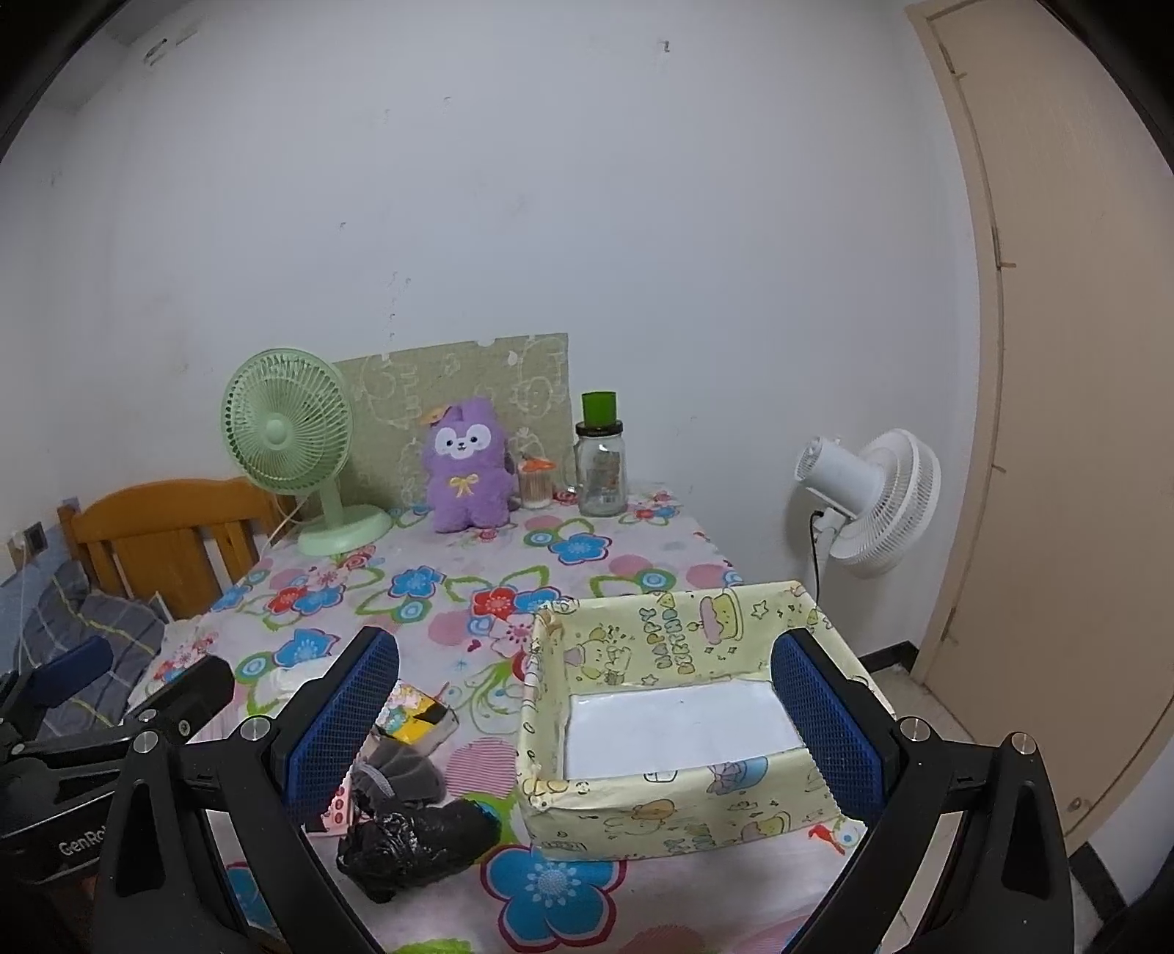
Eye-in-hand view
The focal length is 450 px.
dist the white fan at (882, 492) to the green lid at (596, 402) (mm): 518
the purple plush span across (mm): 128
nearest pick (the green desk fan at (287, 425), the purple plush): green desk fan
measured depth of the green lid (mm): 644
